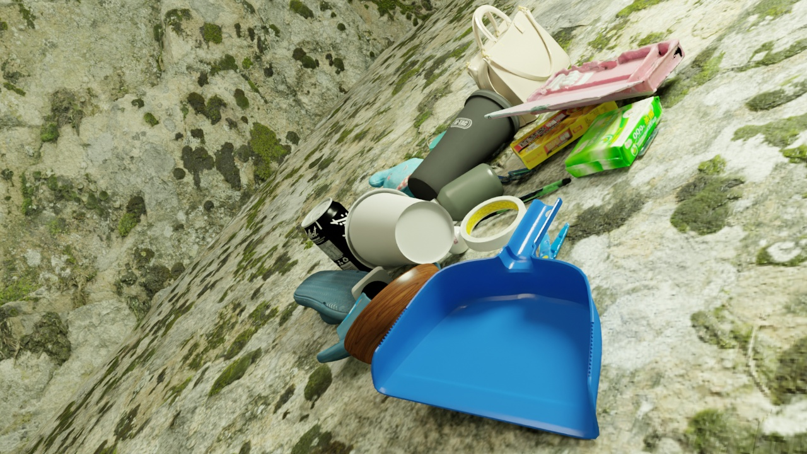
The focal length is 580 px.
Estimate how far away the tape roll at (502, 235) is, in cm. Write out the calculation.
Opposite edges: (461, 222), (520, 221)
Actual size across the line of sight ≈ 8.0 cm
Size in the image = √((520 - 461)² + (222 - 221)²) = 59 px
Depth = focal length × actual size / size in the image = 580 × 8.0 / 59 = 78.6 cm
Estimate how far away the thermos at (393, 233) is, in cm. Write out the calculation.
Opposite edges: (345, 228), (454, 228)
Actual size across the line of sight ≈ 16.0 cm
Size in the image = 454 - 345 = 109 px
Depth = focal length × actual size / size in the image = 580 × 16.0 / 109 = 85.1 cm
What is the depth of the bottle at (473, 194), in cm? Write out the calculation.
Opposite edges: (444, 208), (497, 175)
Actual size across the line of sight ≈ 9.4 cm
Size in the image = √((497 - 444)² + (208 - 175)²) = 62 px
Depth = focal length × actual size / size in the image = 580 × 9.4 / 62 = 87.9 cm
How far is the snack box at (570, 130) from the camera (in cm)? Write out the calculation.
Opposite edges: (523, 163), (614, 101)
Actual size across the line of sight ≈ 16.4 cm
Size in the image = √((614 - 523)² + (163 - 101)²) = 110 px
Depth = focal length × actual size / size in the image = 580 × 16.4 / 110 = 86.5 cm
